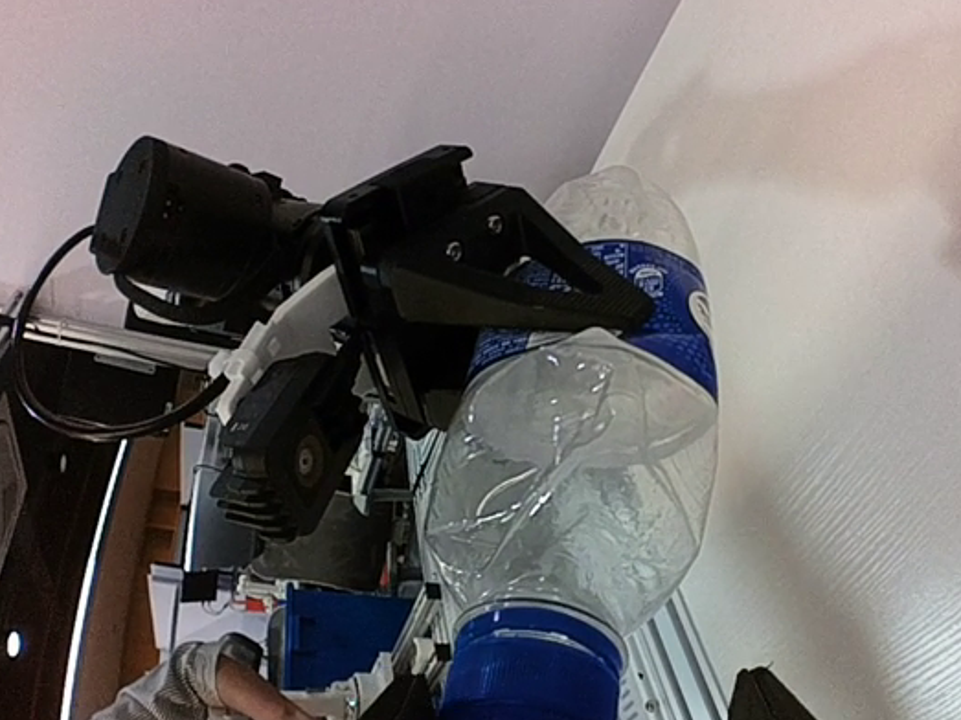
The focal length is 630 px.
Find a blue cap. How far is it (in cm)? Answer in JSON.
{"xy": [531, 687], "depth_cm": 9.2}
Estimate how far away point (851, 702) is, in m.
0.313
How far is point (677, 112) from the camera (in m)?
0.593
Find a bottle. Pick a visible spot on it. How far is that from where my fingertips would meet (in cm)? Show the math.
Where the fingertips would meet: pixel (581, 706), depth ≈ 9.3 cm
Bottle: pixel (574, 478), depth ≈ 13.3 cm
Forward = object depth - fingertip depth = 13.3 - 9.3 = 4.0 cm
Right of the fingertips ≈ -0.1 cm
Down from the fingertips ≈ -3.2 cm
Straight-line distance = sqrt(forward^2 + right^2 + down^2) = sqrt(4.0^2 + (-0.1)^2 + (-3.2)^2) = 5.1 cm
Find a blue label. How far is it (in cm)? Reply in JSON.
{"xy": [675, 335], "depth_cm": 18.3}
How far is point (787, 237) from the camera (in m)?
0.434
